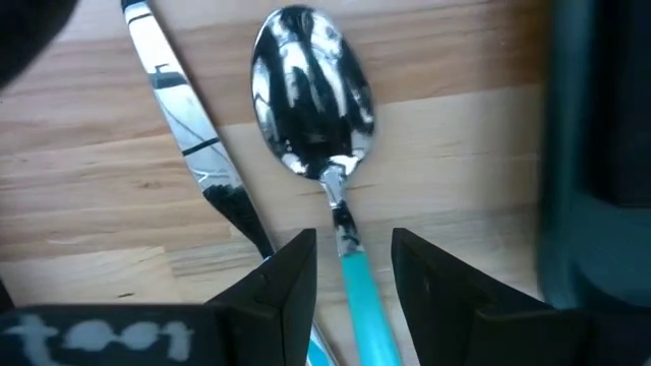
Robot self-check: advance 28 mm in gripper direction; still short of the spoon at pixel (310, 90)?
No.
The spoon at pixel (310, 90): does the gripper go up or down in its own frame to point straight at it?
Up.
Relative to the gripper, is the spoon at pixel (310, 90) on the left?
Yes.
